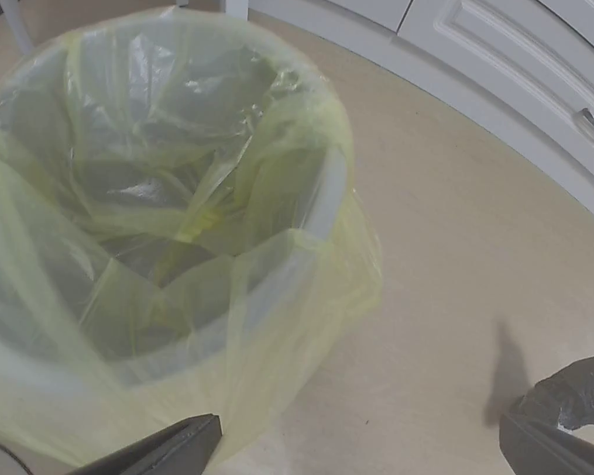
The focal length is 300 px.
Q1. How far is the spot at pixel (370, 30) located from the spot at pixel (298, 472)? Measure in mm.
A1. The estimated distance from the spot at pixel (298, 472) to the spot at pixel (370, 30) is 694 millimeters.

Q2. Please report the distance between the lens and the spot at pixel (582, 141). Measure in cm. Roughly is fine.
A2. The distance between the lens and the spot at pixel (582, 141) is 40 centimeters.

